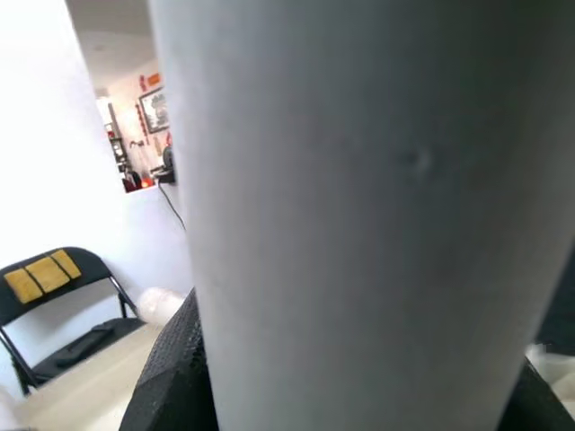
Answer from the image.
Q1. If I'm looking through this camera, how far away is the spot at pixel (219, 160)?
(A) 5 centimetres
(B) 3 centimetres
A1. A

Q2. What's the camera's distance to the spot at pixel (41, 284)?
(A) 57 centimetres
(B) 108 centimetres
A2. B

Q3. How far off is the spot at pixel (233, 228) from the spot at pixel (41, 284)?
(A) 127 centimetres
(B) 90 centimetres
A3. A

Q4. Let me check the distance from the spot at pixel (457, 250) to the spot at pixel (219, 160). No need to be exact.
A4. 3 centimetres

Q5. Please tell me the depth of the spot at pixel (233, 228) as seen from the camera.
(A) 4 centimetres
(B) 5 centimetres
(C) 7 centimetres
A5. B

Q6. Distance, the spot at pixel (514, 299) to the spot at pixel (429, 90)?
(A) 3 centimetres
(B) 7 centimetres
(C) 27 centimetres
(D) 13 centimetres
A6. A

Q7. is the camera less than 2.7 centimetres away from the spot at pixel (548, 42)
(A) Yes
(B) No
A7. B

